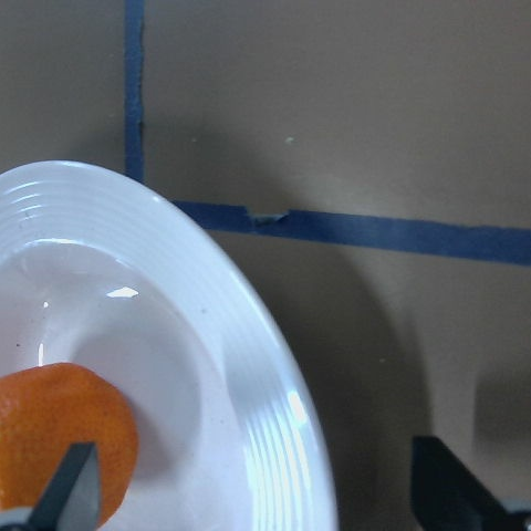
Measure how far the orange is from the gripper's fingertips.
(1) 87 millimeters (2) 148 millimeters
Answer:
1
